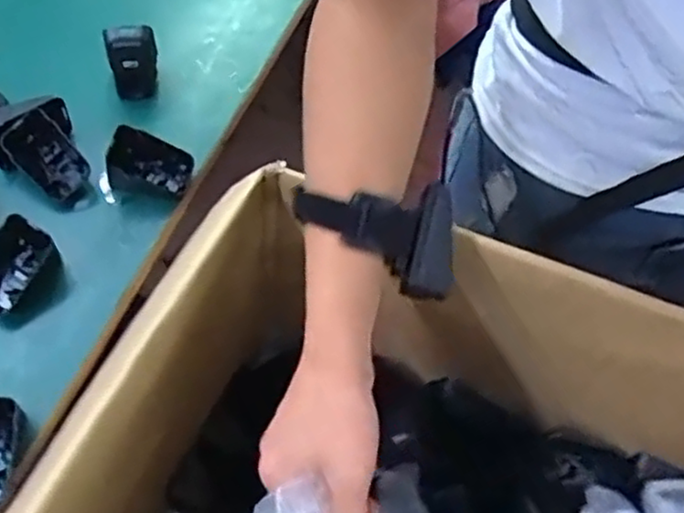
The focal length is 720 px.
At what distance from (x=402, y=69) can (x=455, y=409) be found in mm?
360

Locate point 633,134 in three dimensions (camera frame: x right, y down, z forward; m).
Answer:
(0.196, -0.084, 0.516)

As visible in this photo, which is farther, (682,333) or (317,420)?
(682,333)

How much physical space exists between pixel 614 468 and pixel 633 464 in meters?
0.01

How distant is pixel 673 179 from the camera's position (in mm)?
522

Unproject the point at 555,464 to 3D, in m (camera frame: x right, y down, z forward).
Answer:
(0.175, 0.172, 0.642)

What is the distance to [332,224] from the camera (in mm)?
434

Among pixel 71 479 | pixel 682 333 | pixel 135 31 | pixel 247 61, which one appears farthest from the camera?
pixel 247 61

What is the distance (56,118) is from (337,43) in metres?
0.27

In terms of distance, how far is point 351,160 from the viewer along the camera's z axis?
1.386 feet

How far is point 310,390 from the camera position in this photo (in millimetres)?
430

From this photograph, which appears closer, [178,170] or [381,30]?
[381,30]

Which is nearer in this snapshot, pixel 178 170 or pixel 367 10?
pixel 367 10

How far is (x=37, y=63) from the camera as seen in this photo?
0.75m

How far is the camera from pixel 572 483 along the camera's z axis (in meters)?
0.63

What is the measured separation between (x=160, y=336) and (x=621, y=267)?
39.4cm

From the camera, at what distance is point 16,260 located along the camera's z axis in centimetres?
51.9

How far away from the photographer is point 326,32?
42.9 centimetres

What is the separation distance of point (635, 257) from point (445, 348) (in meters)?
0.17

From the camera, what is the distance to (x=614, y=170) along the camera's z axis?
544 mm

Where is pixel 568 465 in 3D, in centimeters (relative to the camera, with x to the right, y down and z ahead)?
(18.4, 17.2, 63.8)

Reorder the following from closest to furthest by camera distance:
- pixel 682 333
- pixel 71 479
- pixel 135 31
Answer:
pixel 71 479, pixel 682 333, pixel 135 31

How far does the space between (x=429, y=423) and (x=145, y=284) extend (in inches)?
11.25
